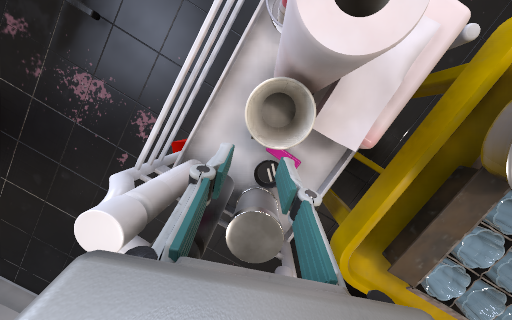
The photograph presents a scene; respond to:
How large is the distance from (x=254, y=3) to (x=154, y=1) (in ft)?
1.646

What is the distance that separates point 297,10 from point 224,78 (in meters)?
0.250

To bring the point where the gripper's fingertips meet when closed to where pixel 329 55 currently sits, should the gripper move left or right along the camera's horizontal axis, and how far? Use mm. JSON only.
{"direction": "right", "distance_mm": 48}

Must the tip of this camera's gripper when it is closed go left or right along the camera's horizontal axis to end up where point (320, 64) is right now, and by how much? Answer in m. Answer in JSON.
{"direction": "right", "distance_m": 0.049}

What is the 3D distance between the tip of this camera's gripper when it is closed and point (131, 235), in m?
0.129

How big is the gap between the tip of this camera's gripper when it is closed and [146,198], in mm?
127

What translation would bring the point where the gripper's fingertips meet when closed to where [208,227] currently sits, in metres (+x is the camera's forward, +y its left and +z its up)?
(0.045, 0.054, -0.069)

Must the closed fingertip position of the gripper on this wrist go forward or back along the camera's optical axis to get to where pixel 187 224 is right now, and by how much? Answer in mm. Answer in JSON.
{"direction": "back", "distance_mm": 90}

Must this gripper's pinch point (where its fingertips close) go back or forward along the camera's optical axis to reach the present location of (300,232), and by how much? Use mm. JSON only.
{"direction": "back", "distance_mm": 57}

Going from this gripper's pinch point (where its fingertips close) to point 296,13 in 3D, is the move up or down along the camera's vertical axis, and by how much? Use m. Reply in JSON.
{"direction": "up", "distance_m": 0.099}

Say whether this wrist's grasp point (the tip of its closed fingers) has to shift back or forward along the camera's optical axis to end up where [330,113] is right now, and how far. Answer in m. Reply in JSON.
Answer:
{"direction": "forward", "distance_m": 0.067}

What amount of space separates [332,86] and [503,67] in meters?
0.192

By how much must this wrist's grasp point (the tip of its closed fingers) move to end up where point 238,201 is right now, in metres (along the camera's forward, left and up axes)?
(0.185, 0.032, -0.069)

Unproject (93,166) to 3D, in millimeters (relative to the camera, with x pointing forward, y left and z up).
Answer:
(1140, 978, -39)

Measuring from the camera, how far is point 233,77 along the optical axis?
35.1 cm

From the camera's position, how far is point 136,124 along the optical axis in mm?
1077

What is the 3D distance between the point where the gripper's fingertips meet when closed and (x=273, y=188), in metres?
0.227

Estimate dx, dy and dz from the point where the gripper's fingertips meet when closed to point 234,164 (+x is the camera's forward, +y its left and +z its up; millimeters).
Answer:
(212, 43, 0)

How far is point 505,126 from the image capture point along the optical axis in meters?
0.166

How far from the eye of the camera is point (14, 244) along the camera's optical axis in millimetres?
1279
